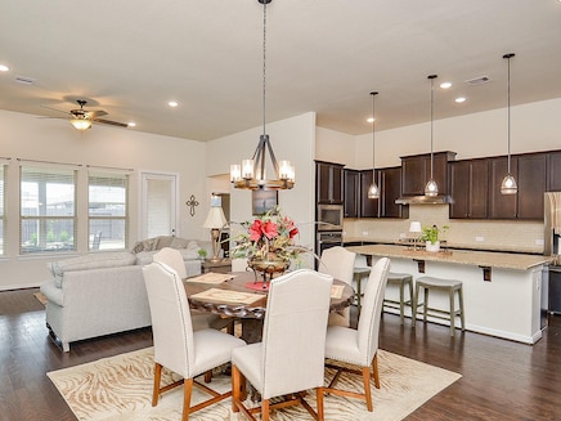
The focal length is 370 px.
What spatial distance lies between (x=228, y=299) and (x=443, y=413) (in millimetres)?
1761

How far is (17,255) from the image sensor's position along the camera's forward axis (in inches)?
259

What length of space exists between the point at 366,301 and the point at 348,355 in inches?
16.2

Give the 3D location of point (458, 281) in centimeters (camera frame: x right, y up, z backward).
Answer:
(220, -89, -465)

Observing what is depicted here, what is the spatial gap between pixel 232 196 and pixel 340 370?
227 inches

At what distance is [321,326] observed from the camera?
90.1 inches

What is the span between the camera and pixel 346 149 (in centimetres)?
829

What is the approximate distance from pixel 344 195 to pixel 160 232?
14.2 ft

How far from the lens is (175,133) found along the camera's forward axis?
828 cm

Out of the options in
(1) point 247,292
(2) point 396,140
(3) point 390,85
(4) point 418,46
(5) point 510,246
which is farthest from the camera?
(2) point 396,140

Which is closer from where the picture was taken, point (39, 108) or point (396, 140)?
point (39, 108)

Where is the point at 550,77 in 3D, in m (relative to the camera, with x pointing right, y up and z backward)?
(3.51, 1.72, -5.07)

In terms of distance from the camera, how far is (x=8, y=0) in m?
3.09

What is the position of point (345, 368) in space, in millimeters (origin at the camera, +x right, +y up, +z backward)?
(537, -1319, -3042)

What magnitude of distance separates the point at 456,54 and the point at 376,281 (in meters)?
3.06

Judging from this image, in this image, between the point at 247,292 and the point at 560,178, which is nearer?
the point at 247,292

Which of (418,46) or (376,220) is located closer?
(418,46)

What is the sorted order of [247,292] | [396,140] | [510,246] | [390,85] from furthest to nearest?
[396,140] > [510,246] > [390,85] > [247,292]

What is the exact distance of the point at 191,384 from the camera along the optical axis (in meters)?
2.38

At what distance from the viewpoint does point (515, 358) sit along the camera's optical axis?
3.73 metres

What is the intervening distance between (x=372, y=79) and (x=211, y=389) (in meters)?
4.20

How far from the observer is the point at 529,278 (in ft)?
13.7

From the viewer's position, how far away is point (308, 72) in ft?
15.6
